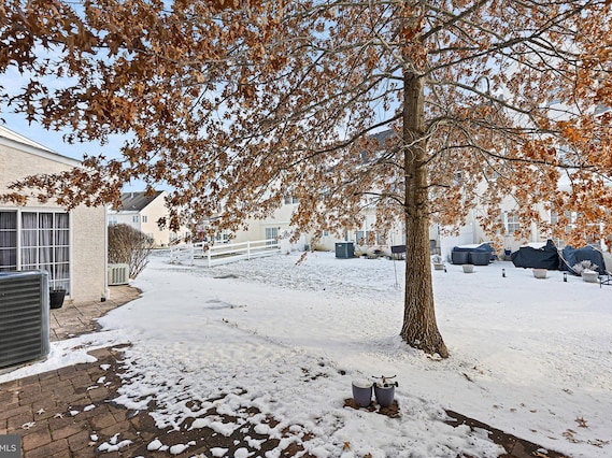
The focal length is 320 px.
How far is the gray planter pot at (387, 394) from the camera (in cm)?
335.3
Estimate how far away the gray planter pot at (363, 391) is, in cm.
334.8
